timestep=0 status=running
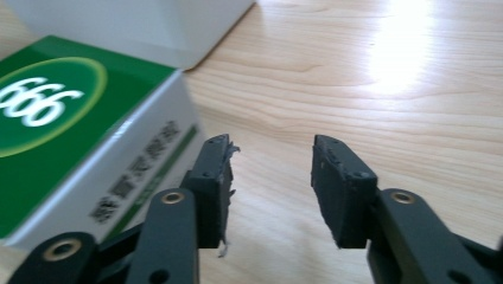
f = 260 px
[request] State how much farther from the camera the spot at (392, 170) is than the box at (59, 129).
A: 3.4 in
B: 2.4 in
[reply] B
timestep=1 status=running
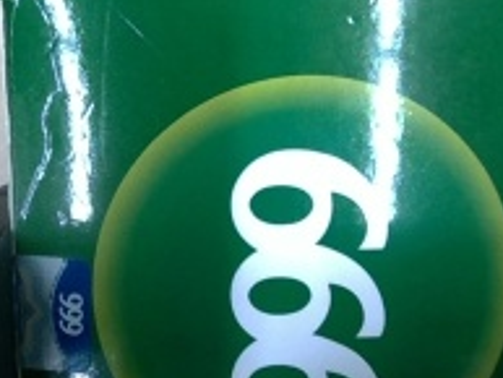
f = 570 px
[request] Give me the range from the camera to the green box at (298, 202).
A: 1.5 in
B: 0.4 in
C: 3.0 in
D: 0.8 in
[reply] C
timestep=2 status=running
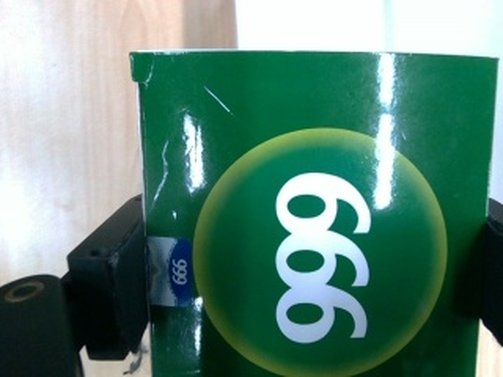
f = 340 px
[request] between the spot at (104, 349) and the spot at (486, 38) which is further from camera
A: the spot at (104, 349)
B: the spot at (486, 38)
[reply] B
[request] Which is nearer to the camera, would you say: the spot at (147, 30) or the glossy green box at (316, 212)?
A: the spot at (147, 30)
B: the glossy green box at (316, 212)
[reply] B
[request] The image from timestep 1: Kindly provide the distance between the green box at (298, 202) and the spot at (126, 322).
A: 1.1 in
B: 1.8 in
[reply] A
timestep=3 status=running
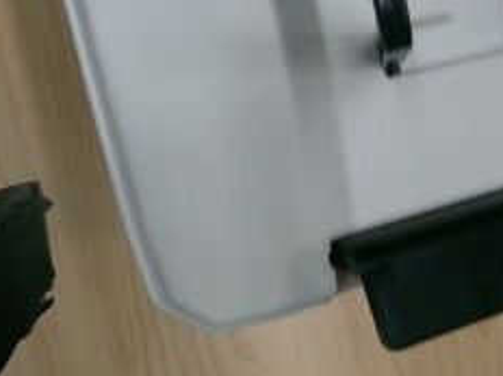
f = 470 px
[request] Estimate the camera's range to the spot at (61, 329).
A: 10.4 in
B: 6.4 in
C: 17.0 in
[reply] A
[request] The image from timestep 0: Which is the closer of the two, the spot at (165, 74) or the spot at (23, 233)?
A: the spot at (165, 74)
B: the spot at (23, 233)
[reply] B
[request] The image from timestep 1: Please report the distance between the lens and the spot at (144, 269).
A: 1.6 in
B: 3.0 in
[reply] B
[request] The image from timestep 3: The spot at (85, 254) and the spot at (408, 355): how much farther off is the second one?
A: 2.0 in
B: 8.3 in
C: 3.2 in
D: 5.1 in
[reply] A
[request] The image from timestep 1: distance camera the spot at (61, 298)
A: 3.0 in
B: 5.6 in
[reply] A
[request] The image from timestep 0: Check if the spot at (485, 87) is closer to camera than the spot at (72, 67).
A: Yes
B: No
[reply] B
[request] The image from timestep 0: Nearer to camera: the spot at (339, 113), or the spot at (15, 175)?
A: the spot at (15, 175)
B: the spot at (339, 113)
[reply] A
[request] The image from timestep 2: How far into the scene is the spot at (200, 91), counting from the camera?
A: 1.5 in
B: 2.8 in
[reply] B
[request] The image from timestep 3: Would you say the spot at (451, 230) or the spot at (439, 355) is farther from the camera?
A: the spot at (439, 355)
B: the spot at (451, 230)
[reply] A
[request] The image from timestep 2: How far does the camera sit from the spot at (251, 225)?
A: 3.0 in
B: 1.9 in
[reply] A
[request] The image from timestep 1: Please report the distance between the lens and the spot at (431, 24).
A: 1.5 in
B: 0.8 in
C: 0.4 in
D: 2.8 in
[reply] D
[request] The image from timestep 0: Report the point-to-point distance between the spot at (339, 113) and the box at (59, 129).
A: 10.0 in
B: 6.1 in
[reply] B
